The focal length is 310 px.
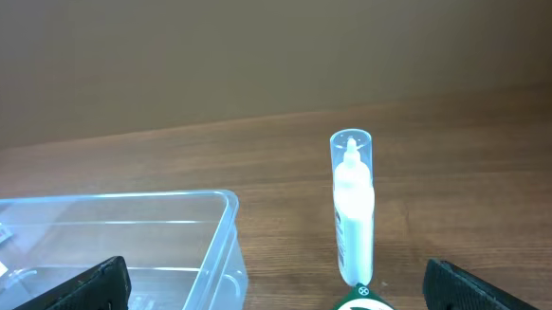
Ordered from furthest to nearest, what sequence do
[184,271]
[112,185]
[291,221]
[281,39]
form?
1. [281,39]
2. [112,185]
3. [291,221]
4. [184,271]

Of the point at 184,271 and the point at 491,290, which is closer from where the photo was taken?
the point at 491,290

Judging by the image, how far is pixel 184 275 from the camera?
1.042 feet

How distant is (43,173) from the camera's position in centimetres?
58.9

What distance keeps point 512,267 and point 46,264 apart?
488 mm

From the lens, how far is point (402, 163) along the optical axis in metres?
0.41

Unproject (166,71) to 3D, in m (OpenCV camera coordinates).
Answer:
(-0.209, -0.159, 0.595)

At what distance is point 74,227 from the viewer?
0.32 meters

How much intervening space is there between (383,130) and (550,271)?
11.31 inches

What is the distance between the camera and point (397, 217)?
33.0cm

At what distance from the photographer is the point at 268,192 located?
412 millimetres

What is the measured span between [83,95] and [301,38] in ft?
1.50

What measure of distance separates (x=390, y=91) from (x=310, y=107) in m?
0.15

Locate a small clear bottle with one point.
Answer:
[352,213]

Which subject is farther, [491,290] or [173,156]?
[173,156]

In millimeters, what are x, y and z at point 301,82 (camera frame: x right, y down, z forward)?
(48, -135, 577)

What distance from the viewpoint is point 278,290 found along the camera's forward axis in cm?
28.3

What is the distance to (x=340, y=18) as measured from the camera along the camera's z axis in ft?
1.68
